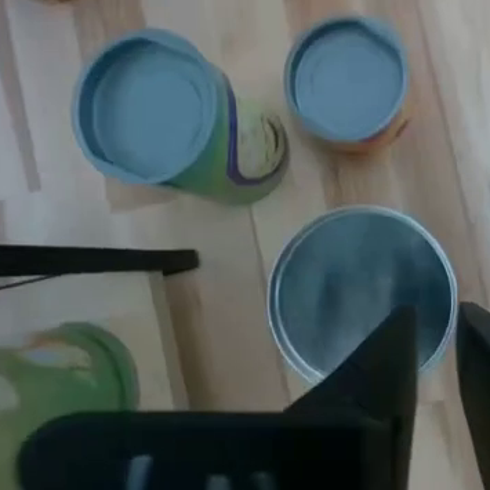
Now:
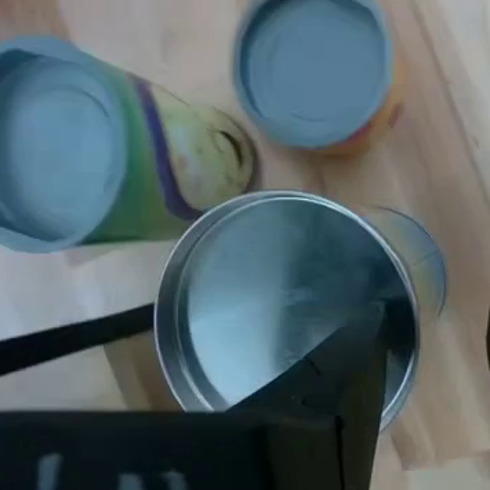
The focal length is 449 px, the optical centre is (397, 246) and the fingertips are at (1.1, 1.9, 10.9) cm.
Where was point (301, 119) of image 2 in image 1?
[330, 120]
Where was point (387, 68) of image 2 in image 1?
[402, 93]
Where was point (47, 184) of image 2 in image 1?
[140, 136]
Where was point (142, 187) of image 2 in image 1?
[216, 153]
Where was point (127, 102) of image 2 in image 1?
[220, 89]
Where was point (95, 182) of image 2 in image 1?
[180, 142]
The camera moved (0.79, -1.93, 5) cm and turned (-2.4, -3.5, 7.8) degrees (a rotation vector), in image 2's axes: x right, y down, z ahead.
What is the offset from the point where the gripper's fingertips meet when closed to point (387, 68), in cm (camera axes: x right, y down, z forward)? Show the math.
In image 1: (402, 93)
Lens distortion: small
Without the rotation = (402, 93) rotated by (2.4, 3.5, -7.8) degrees = (407, 70)
Shift in x = 407 - 387 = 20 px
Pixels from centre = 407 - 397 = 10 px
Depth = (focal length · move right - pixels from centre · move ahead) / shift = (449 · 0.79 - 10 · 5) / 20 = (354.71 - 50) / 20 = 304.71 / 20 = 15.2 cm
Right of the camera = (x - centre x) · depth / focal length = (387 - 397) · 15.2 / 449 = -0.3 cm
Down from the camera = (y - centre y) · depth / focal length = (68 - 246) · 15.2 / 449 = -6.0 cm
Offset = (right, down, depth) - fingertips = (-0.3, -6.0, 15.2) - (1.1, 1.9, 10.9) = (-1.4, -7.9, 4.3) cm
Between the fingers? no
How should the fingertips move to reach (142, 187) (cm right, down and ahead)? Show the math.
In image 1: (216, 153)
Lens distortion: small
Without the rotation = (216, 153) rotated by (2.4, 3.5, -7.8) degrees = (234, 159)
Shift in x = 234 - 142 = 92 px
Pixels from centre = 234 - 397 = -163 px
Depth = (focal length · move right - pixels from centre · move ahead) / shift = (449 · 0.79 - (-163) · 5) / 92 = (354.71 - (-815)) / 92 = 1169.71 / 92 = 12.7 cm
Right of the camera = (x - centre x) · depth / focal length = (142 - 397) · 12.7 / 449 = -7.2 cm
Down from the camera = (y - centre y) · depth / focal length = (187 - 246) · 12.7 / 449 = -1.7 cm
Offset = (right, down, depth) - fingertips = (-7.2, -1.7, 12.7) - (1.1, 1.9, 10.9) = (-8.3, -3.6, 1.8) cm
Between the fingers? no
